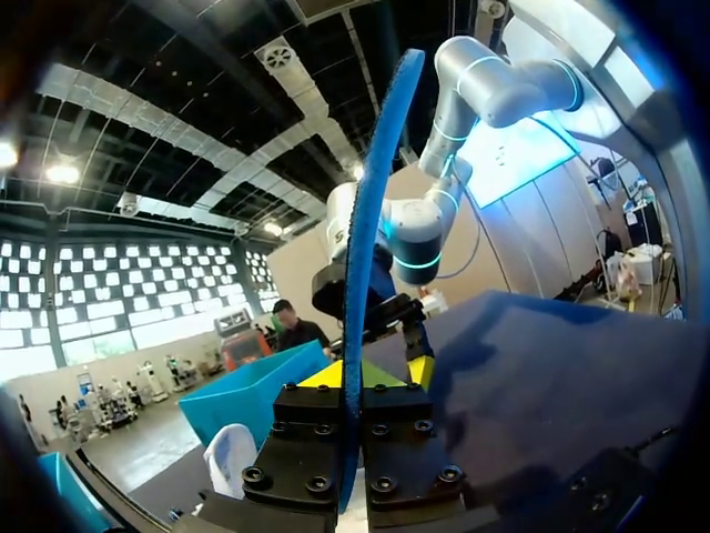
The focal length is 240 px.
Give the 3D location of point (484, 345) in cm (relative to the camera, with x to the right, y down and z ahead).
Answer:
(28.5, 16.0, 43.6)

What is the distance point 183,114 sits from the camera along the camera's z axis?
2315 millimetres

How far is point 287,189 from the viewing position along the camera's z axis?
5.493 metres

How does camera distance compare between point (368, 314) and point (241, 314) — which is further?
point (241, 314)

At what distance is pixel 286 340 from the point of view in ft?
6.555

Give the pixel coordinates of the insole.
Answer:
[372, 222]

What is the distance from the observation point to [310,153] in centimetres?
489.1

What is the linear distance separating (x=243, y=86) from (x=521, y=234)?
4.178 meters

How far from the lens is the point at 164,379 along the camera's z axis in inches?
182.99

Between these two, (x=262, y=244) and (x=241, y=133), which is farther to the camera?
(x=262, y=244)

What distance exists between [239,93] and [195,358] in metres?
6.918

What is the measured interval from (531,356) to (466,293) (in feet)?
5.904

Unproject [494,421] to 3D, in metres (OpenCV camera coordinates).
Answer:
(0.176, 0.186, 0.209)

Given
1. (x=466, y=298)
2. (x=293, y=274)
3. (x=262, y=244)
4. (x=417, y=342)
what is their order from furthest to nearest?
(x=262, y=244)
(x=293, y=274)
(x=466, y=298)
(x=417, y=342)

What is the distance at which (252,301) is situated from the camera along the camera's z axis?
6654mm

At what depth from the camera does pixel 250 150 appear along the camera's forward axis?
3.869m

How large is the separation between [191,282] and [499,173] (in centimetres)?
767.2

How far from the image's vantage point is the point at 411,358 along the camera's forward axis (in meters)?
0.214
